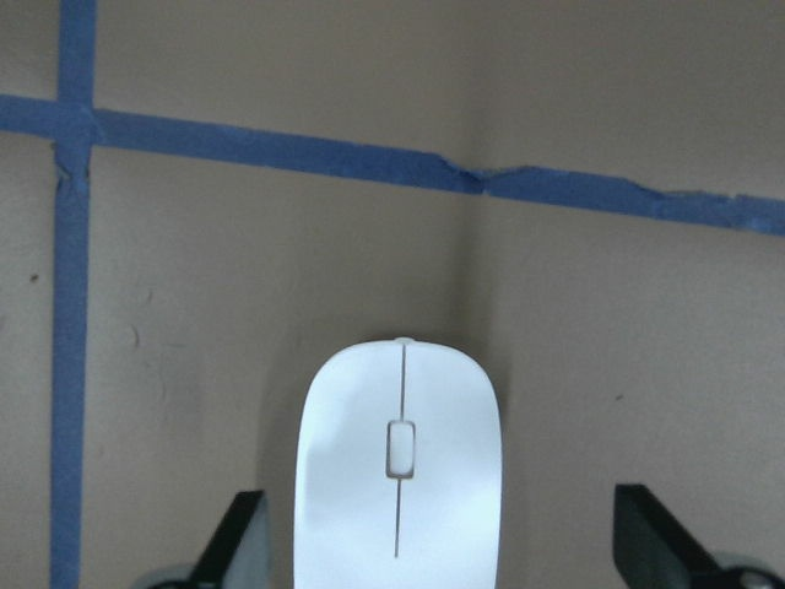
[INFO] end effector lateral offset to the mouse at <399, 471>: 1.1 cm left
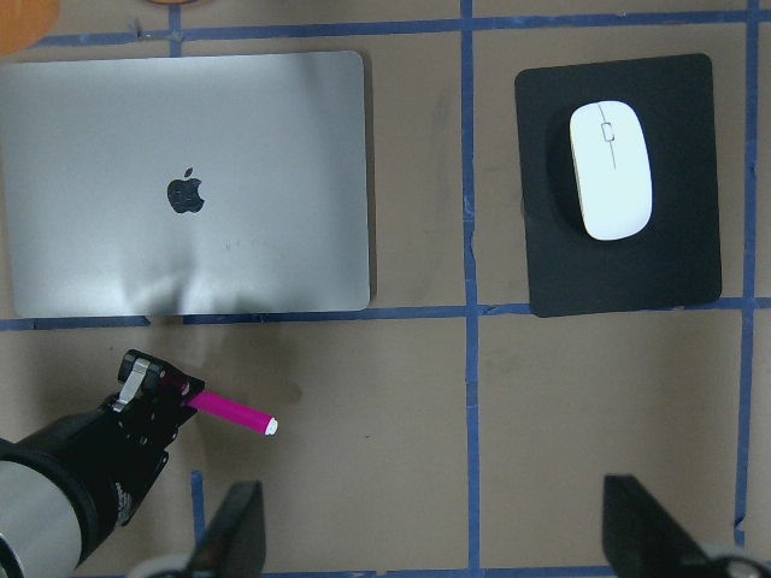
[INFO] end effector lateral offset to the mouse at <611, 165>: 16.5 cm right
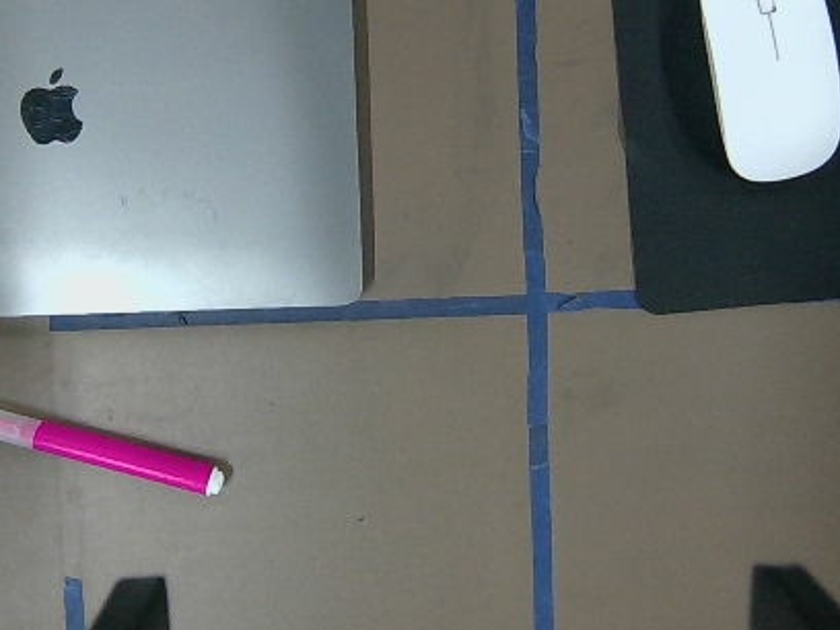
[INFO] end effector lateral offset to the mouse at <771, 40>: 16.9 cm right
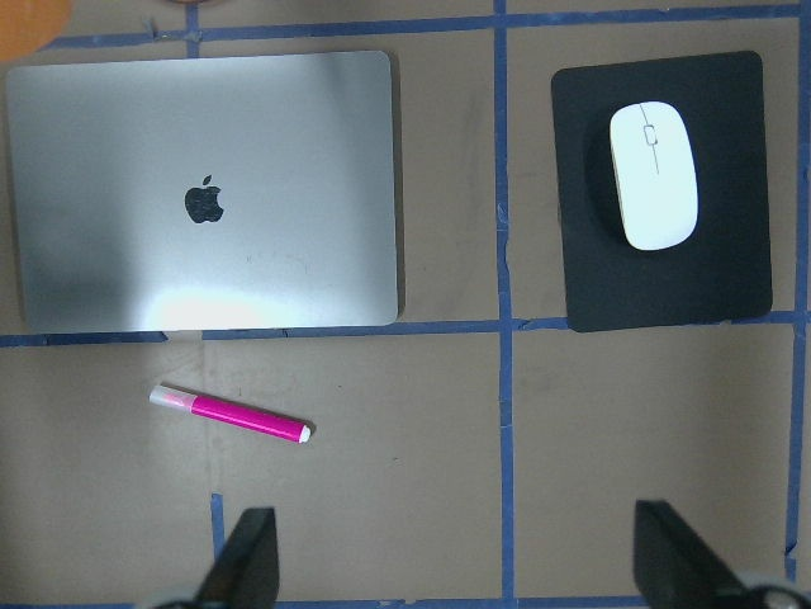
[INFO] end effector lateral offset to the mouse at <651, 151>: 17.0 cm right
